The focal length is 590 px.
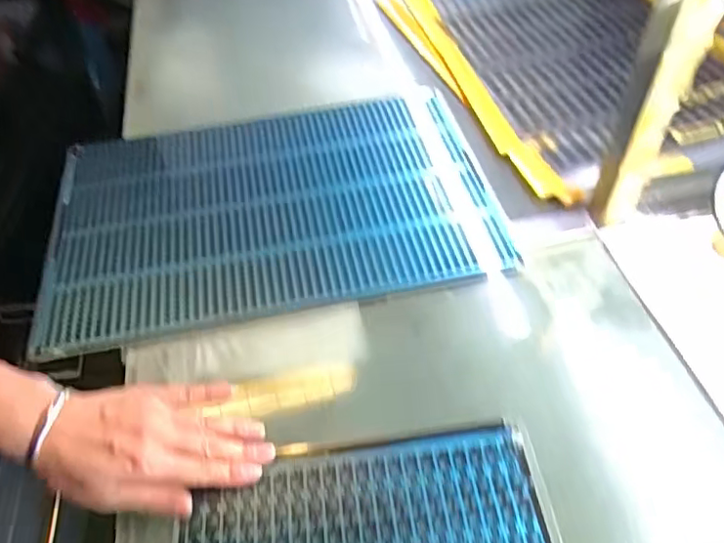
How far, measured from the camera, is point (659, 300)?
54.1 centimetres

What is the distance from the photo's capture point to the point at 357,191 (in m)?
0.671

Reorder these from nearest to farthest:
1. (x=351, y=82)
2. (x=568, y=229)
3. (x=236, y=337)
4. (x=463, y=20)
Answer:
1. (x=236, y=337)
2. (x=568, y=229)
3. (x=463, y=20)
4. (x=351, y=82)

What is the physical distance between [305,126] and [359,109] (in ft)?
0.240

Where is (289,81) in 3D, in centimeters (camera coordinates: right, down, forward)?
(-20.5, -53.9, 166.6)

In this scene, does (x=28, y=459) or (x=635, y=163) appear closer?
(x=28, y=459)

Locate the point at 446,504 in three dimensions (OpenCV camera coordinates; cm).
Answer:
(6.1, 17.0, 43.0)

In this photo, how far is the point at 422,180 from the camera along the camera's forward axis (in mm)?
680

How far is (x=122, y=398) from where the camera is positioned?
0.442 metres

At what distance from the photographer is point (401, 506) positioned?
1.404 ft

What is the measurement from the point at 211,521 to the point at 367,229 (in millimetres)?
319

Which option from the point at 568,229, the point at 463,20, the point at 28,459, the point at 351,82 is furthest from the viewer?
the point at 351,82

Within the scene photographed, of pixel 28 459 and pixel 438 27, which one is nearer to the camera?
pixel 28 459

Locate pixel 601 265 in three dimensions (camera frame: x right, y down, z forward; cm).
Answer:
(23.5, -0.6, 57.8)

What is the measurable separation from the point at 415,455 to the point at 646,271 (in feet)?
0.961

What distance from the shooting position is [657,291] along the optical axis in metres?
0.546

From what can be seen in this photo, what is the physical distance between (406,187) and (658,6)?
299 mm

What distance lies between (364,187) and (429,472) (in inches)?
13.67

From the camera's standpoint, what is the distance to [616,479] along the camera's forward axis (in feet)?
1.460

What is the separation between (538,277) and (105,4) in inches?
85.36

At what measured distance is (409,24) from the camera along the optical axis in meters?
0.946

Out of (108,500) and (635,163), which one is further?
(635,163)

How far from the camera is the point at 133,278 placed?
0.598 metres
